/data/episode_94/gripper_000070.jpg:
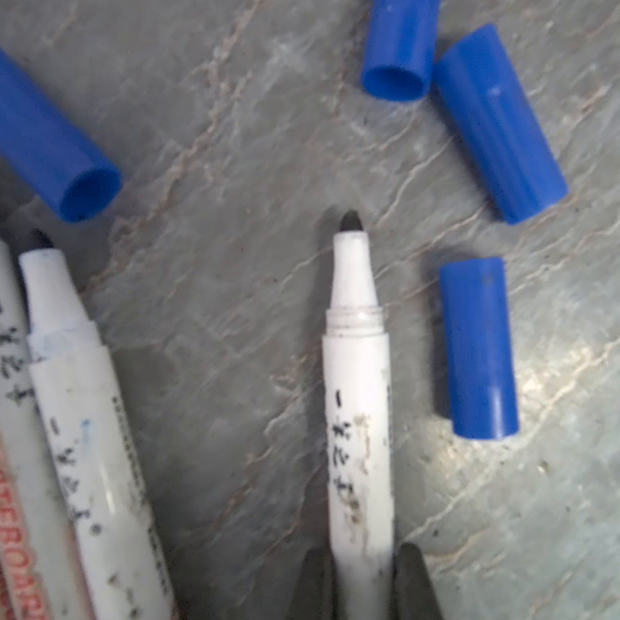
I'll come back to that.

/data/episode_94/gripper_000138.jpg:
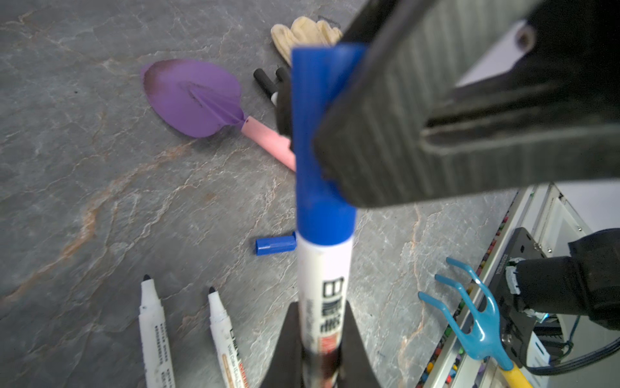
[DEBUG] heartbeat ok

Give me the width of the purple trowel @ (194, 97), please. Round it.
0.08 m
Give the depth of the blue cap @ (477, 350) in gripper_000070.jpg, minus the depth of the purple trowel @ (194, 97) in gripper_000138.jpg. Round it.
-0.11 m
